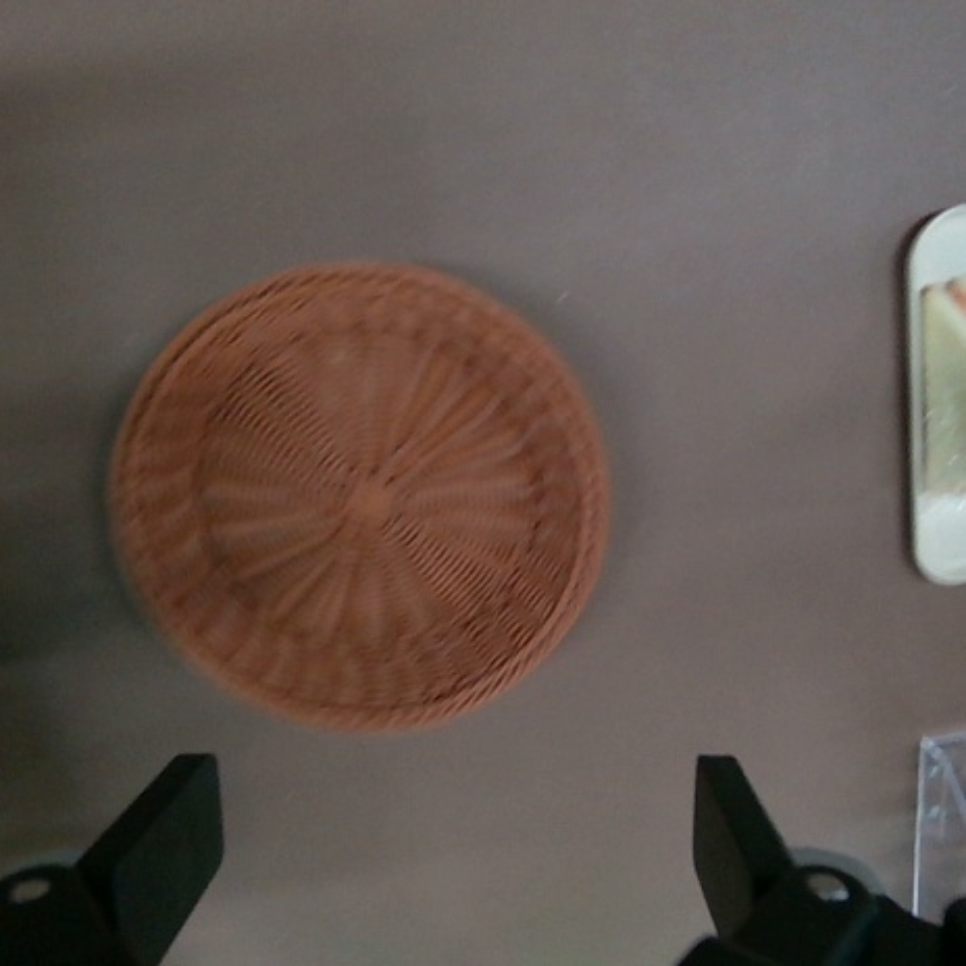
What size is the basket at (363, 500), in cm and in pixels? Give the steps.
Actual span ~ 28.9 cm
Edges: (191, 325), (532, 666)
Apparent span = sqrt((532 - 191)**2 + (666 - 325)**2) = 482 px
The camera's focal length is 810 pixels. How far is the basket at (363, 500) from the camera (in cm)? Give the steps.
Depth = focal length * actual span / apparent span = 810 * 28.9 / 482 = 48.6 cm
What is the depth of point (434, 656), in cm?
55.1
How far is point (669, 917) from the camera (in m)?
0.676
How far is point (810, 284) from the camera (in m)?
0.527
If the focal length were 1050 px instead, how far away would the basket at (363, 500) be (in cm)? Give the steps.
Depth = focal length * actual span / apparent span = 1050 * 28.9 / 482 = 63.0 cm
